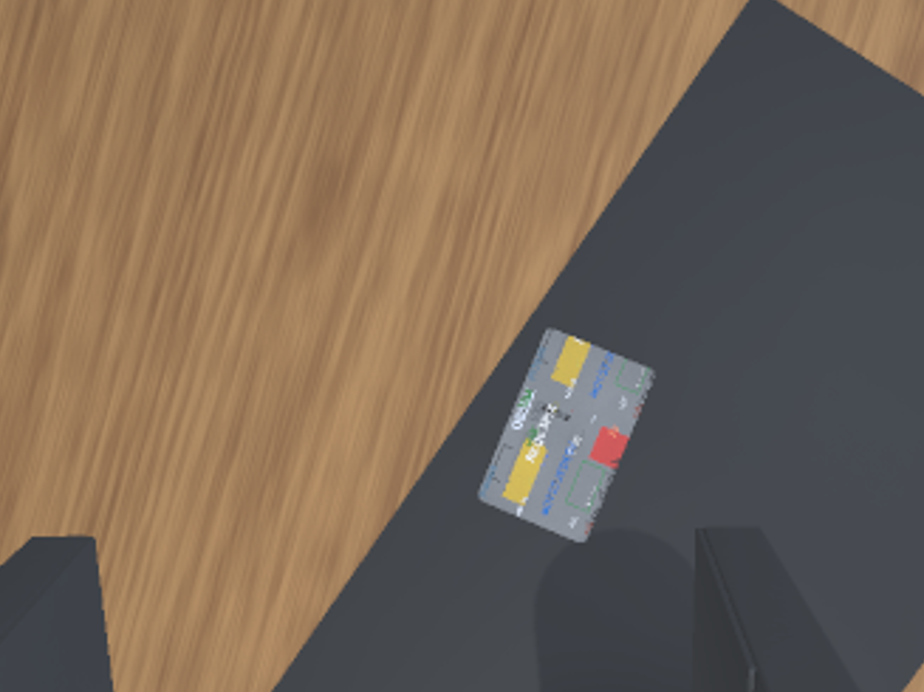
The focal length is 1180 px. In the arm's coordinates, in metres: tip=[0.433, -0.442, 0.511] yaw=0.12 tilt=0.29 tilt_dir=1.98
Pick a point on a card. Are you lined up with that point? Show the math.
Card: pixel (566, 436)
Spot straight below the gripper: (570, 442)
Gap right in the picture ~ -0.002 m
Gap up in the picture ~ 0.002 m
Picture right, in the arm's axes = (cos(yaw), sin(yaw)) = (cos(0.12), sin(0.12)) = (0.993, 0.120)
Picture up, in the arm's axes = (-sin(yaw), cos(yaw)) = (-0.120, 0.993)
Move = gap right * picture right + gap up * picture up = -0.002 * (0.993, 0.120) + 0.002 * (-0.120, 0.993) = (-0.002, 0.002) m
New position = tip + move = (0.433, -0.442) + (-0.002, 0.002) = (0.431, -0.440) m
Distance to move = sqrt((-0.002)**2 + 0.002**2) = 0.003 m
Lined up (within 0.02 m)? 0.003 < 0.02, so yes
